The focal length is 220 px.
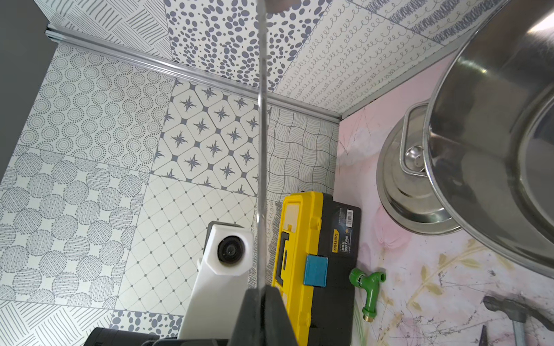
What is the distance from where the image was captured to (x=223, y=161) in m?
0.728

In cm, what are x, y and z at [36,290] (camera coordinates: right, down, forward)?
(-60.8, 27.7, 52.0)

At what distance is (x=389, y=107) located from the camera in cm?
62.5

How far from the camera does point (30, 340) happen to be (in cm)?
50.5

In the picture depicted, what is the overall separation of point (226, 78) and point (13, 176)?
633 millimetres

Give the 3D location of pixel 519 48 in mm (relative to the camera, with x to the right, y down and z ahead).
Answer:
(280, -135, 283)

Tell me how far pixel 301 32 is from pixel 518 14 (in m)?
0.371

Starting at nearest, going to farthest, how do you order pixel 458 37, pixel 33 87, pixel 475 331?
pixel 475 331 → pixel 458 37 → pixel 33 87

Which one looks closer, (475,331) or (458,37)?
(475,331)

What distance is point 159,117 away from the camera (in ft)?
2.221

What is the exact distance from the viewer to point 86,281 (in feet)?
1.830

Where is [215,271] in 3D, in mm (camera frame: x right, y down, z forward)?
(-46, 67, 163)

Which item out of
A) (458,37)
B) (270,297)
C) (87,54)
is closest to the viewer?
(270,297)

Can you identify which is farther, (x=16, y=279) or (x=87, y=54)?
(x=87, y=54)

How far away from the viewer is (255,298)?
85 millimetres

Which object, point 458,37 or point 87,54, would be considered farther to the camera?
point 87,54

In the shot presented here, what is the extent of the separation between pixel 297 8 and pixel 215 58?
0.952ft

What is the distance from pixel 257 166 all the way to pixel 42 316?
676 mm

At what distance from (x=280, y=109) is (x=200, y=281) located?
2.398 ft

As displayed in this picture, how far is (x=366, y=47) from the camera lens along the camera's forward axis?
55.3cm

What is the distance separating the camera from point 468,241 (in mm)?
394

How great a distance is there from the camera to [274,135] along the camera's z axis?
2.643 feet

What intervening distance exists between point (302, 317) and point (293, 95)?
0.625 metres
